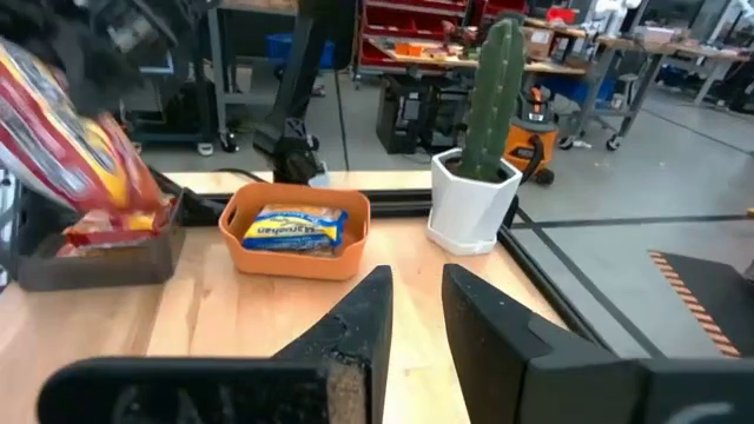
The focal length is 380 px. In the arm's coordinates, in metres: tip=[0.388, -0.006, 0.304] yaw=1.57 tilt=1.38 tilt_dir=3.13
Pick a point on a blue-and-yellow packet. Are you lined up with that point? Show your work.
Blue-and-yellow packet: at (296, 230)
Going straight down, the gripper lands: below the picture
Error right in the picture ≈ -0.101 m
Error up in the picture ≈ 0.344 m
Picture right, in the arm's axes = (cos(yaw), sin(yaw)) = (cos(1.57), sin(1.57)) = (0.001, 1.000)
Picture up, in the arm's axes = (-sin(yaw), cos(yaw)) = (-1.000, 0.001)
Move = error right × picture right + error up × picture up = -0.101 × (0.001, 1.000) + 0.344 × (-1.000, 0.001) = (-0.344, -0.101) m
New position = tip + move = (0.388, -0.006) + (-0.344, -0.101) = (0.044, -0.107) m
Distance to move = √((-0.344)² + (-0.101)²) = 0.359 m
Lined up (within 0.02 m)? 0.359 ≥ 0.02, so no
